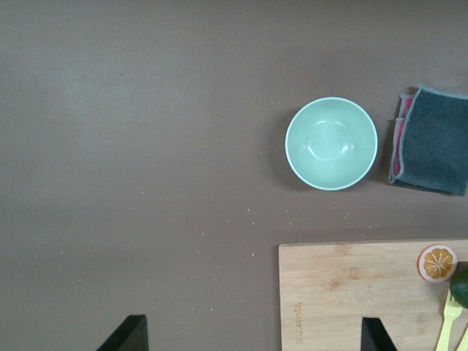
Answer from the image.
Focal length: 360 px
teleop check: sideways distance from claw to the cutting board @ (337, 283)?
Answer:
Right by 9.6 centimetres
In the approach direction, what's the distance between the fingertips and the cutting board @ (337, 283)?
Answer:
~36.1 centimetres
